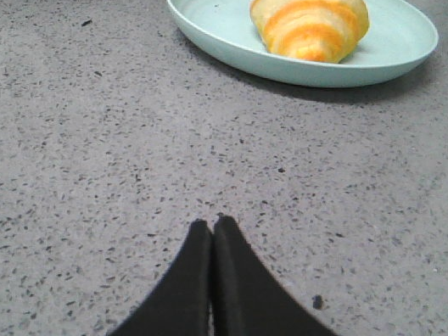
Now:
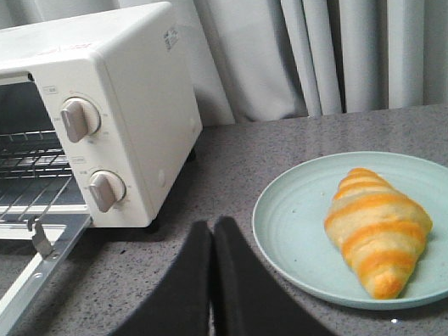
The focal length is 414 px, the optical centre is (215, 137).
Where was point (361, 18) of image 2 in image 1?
out of view
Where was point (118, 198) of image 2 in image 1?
out of view
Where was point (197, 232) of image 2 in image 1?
on the gripper
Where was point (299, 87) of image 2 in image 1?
out of view
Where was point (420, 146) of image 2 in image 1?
out of view
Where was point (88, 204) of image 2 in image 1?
out of view
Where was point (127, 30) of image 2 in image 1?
out of view
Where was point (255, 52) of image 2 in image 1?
out of view
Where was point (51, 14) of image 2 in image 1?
out of view
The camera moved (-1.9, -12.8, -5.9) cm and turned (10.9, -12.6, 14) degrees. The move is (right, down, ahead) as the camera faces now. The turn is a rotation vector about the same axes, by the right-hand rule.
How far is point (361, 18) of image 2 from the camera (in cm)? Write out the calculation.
In image 1: out of view, so can't triangulate
Depth ~ 56.4 cm
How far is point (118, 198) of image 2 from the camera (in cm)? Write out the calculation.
In image 1: out of view, so can't triangulate
Depth ~ 40.3 cm
